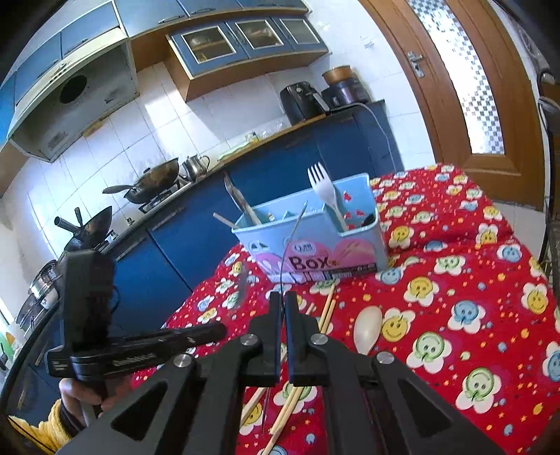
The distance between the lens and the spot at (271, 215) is 329 mm.
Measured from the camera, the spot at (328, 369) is 63 mm away.
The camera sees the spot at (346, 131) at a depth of 1069 mm.
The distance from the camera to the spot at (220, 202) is 822 mm.
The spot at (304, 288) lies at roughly 291 mm from the camera.
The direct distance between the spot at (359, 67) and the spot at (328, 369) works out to 1770 mm.
